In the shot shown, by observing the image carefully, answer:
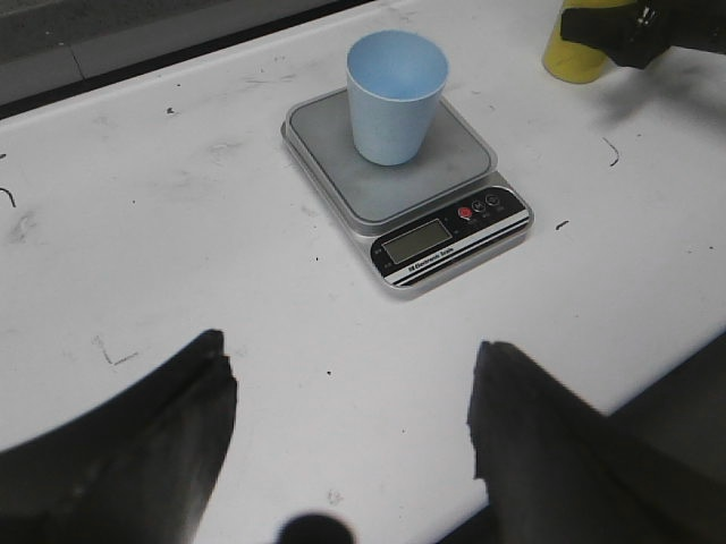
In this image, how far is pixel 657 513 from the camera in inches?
2.56

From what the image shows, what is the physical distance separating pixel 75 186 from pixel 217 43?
215mm

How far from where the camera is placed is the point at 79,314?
16.21 inches

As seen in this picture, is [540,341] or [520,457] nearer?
[520,457]

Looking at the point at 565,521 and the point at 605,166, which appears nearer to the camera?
the point at 565,521

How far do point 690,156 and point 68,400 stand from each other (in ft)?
1.86

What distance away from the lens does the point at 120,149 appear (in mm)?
502

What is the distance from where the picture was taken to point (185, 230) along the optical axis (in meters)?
0.46

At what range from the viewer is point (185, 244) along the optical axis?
450 mm

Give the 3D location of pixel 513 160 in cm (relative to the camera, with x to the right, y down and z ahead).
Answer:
(14.0, -8.1, 52.3)

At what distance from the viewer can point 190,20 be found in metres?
0.55

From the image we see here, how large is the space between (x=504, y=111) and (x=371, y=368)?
304 millimetres

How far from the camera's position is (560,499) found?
0.275ft

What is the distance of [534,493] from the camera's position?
0.09 metres

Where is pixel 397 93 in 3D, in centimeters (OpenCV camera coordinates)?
(2.7, -12.1, 43.9)

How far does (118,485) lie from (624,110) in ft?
1.98

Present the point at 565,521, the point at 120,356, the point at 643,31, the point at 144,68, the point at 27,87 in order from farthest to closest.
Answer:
the point at 144,68 > the point at 27,87 > the point at 643,31 > the point at 120,356 > the point at 565,521

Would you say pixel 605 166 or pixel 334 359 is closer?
pixel 334 359

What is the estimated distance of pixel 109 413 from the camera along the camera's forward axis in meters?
0.08

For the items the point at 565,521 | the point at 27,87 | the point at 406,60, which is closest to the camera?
the point at 565,521

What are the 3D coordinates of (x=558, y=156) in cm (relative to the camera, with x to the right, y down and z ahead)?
(18.4, -8.5, 52.8)

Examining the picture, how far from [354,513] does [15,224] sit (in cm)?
34.6

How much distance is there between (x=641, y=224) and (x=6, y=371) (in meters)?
0.51
